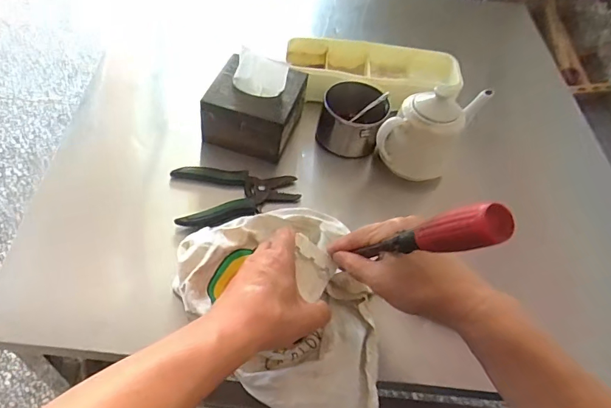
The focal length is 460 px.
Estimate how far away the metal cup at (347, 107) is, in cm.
65.9
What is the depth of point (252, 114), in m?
0.573
